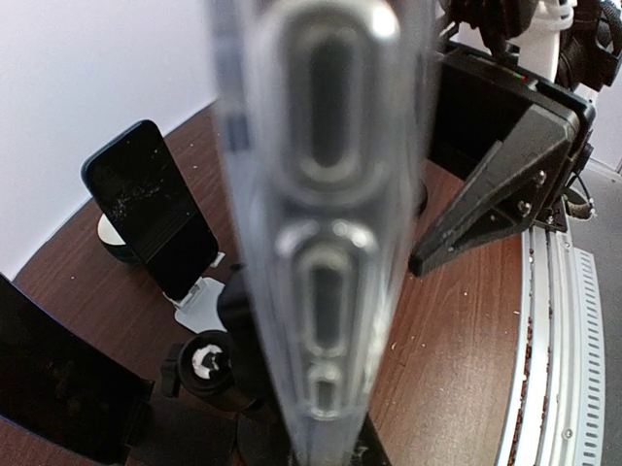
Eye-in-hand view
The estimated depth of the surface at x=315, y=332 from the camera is 0.037 meters.
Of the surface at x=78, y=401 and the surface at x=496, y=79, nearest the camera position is the surface at x=496, y=79.
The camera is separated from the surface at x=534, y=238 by 0.404 meters.
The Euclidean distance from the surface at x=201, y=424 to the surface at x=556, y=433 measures 0.349 meters.
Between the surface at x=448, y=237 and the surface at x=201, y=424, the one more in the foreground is the surface at x=448, y=237.
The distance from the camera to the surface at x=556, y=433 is 0.228 meters.
